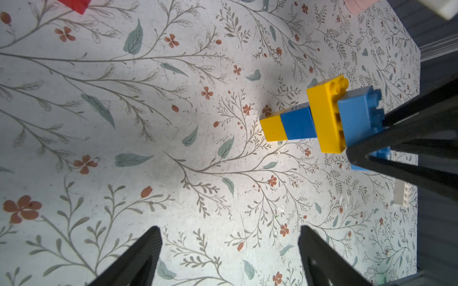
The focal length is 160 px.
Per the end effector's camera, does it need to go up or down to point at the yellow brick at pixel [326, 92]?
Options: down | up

up

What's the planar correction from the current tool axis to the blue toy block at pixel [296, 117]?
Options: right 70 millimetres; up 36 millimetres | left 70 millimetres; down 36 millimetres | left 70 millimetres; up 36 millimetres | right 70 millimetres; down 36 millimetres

right 70 millimetres; up 36 millimetres

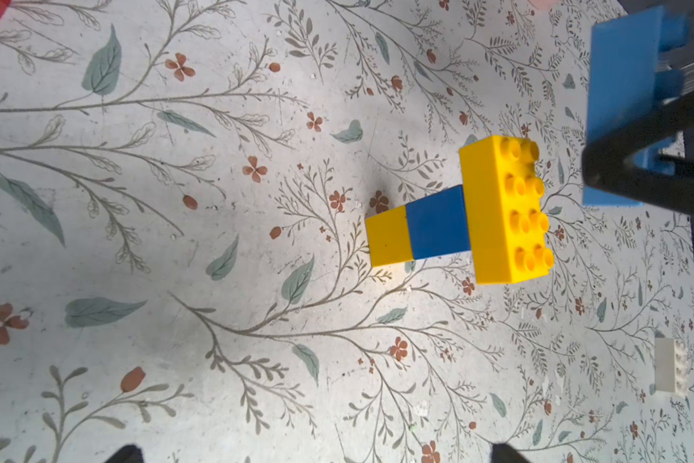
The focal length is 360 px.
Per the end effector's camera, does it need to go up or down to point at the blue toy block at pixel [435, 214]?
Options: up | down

up

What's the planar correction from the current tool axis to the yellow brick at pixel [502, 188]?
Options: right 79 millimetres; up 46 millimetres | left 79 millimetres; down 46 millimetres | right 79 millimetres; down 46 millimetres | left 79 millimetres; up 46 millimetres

right 79 millimetres; up 46 millimetres

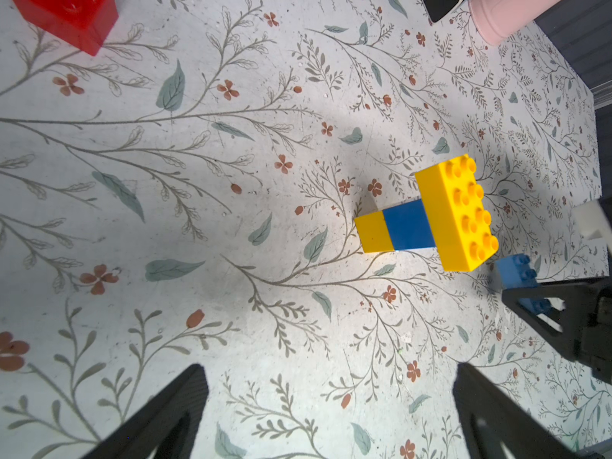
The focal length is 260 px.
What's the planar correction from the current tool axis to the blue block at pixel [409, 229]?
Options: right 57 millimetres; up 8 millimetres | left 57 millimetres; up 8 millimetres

right 57 millimetres; up 8 millimetres

